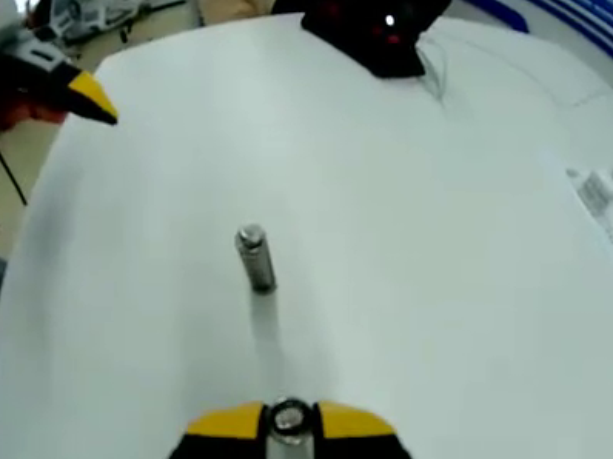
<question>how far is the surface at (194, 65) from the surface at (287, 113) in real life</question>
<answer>194 mm</answer>
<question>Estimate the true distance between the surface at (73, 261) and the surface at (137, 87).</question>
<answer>275 mm</answer>
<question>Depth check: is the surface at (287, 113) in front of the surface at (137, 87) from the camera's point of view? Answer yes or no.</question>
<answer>yes</answer>
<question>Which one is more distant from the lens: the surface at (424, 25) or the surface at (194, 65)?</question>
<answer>the surface at (194, 65)</answer>
